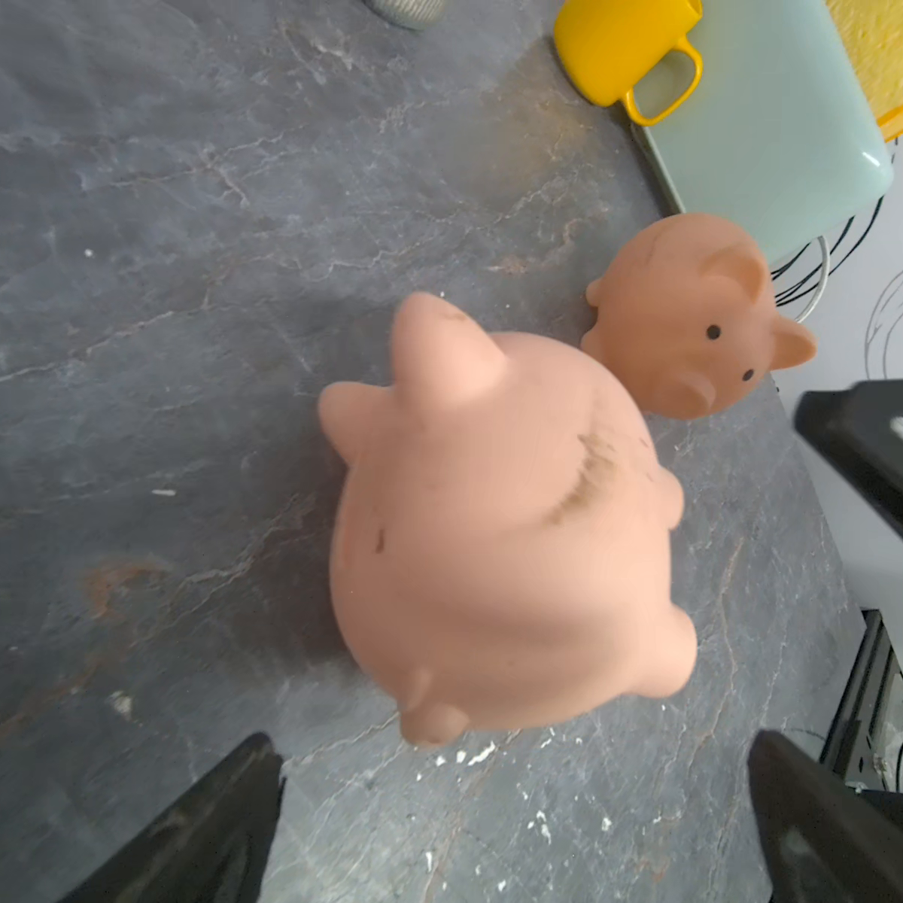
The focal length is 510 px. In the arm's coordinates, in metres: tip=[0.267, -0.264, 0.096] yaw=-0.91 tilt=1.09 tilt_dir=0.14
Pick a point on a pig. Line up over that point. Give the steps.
Pig: at (497, 531)
Spot straight below the gripper: (392, 730)
Offset right in the image ≈ -0.001 m
Offset up in the image ≈ 0.039 m
Image right, in the arm's axes = (cos(yaw), sin(yaw)) = (cos(-0.91), sin(-0.91)) = (0.614, -0.790)
Image up, in the arm's axes = (-sin(yaw), cos(yaw)) = (0.790, 0.614)
Move = offset right × image right + offset up × image up = -0.001 × (0.614, -0.790) + 0.039 × (0.790, 0.614) = (0.030, 0.025) m
Goal = tip + move = (0.267, -0.264) + (0.030, 0.025) = (0.297, -0.239) m
Distance to move = √(0.030² + 0.025²) = 0.039 m
Lined up before moving (within 0.02 m)? 0.039 ≥ 0.02, so no
